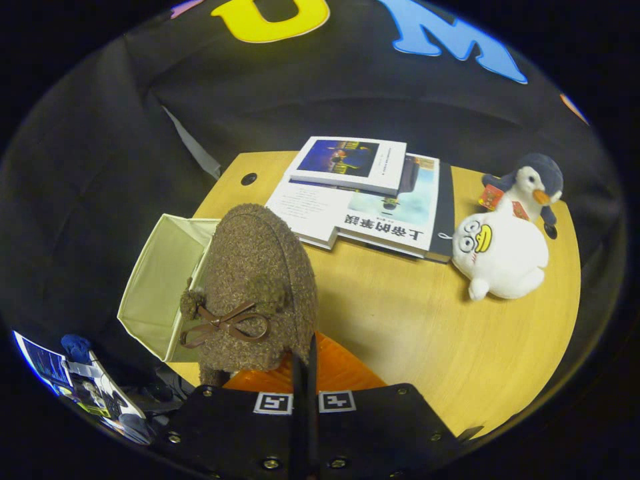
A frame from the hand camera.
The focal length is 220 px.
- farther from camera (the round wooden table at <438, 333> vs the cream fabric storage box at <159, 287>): the cream fabric storage box
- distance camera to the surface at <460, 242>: 12.7 inches
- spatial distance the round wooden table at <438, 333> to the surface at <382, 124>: 23.6 inches
